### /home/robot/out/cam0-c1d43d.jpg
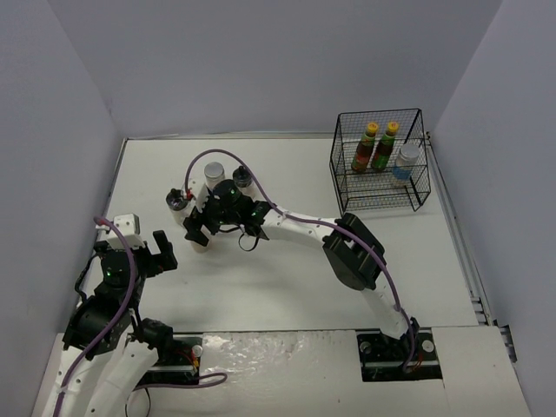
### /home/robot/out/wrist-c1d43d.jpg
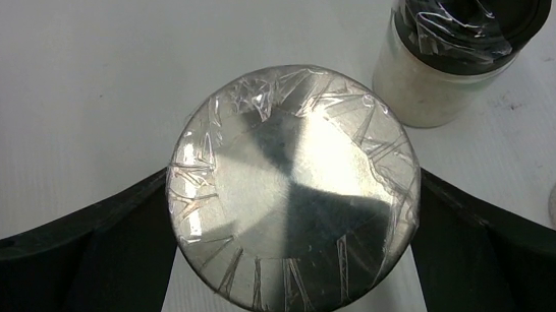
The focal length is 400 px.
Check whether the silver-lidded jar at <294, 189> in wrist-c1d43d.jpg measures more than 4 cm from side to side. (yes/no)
Yes
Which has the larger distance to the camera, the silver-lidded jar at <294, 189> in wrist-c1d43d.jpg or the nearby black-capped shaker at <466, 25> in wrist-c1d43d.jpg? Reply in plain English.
From the camera's viewpoint, the farther of the silver-lidded jar at <294, 189> in wrist-c1d43d.jpg and the nearby black-capped shaker at <466, 25> in wrist-c1d43d.jpg is the nearby black-capped shaker.
